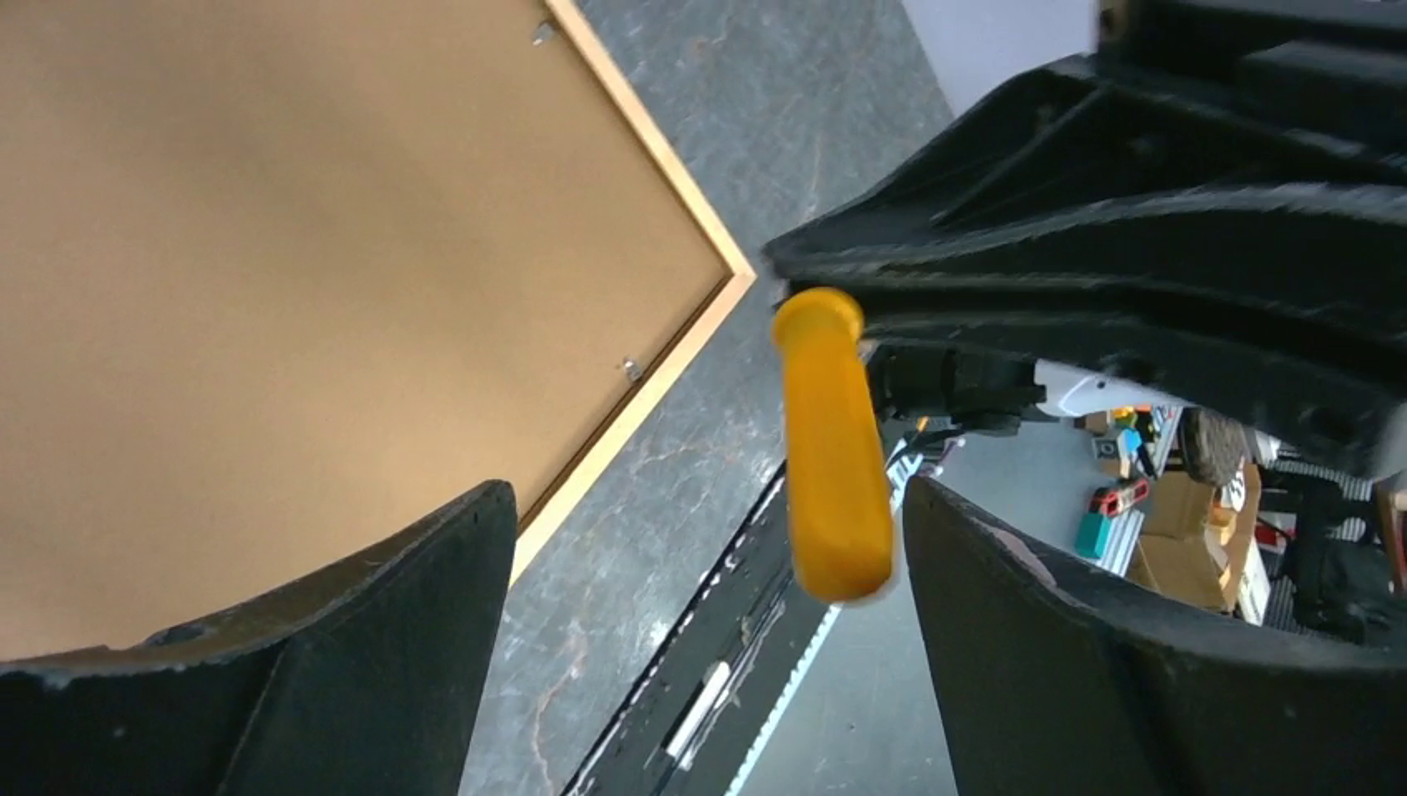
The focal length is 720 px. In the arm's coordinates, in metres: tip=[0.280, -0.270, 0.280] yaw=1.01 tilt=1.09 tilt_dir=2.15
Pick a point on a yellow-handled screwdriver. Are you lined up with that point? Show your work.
Yellow-handled screwdriver: at (837, 485)
Where the gripper would land if lowered straight down: (705, 489)
Gap right in the image: about -0.007 m (measured in the arm's xy plane; from this camera angle, the point appears right of the landing spot)
Gap up in the image: about 0.003 m
Image right, in the arm's axes = (cos(yaw), sin(yaw)) = (cos(1.01), sin(1.01)) = (0.532, 0.847)
Image up, in the arm's axes = (-sin(yaw), cos(yaw)) = (-0.847, 0.532)
Move = gap right * image right + gap up * image up = -0.007 * (0.532, 0.847) + 0.003 * (-0.847, 0.532) = (-0.006, -0.004) m
Goal = tip + move = (0.280, -0.270) + (-0.006, -0.004) = (0.274, -0.274) m
Length of the move = sqrt((-0.006)^2 + (-0.004)^2) = 0.007 m
Lined up (within 0.02 m)? 0.007 < 0.02, so yes
